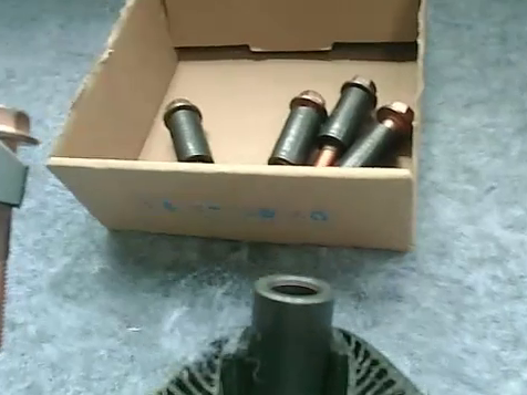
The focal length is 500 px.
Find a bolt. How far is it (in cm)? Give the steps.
Location: (182, 116)
Edges: (172, 136), (203, 128)
Size in pixels = sqrt((203 - 172)**2 + (136 - 128)**2) = 32 px
Actual size ~ 1.6 cm
Depth = focal length * actual size / size in pixels = 500 * 1.6 / 32 = 25.0 cm
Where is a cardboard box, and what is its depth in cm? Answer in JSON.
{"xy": [233, 45], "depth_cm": 30.5}
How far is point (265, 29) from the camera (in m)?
0.292
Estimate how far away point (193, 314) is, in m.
0.221
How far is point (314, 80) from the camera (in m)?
0.286
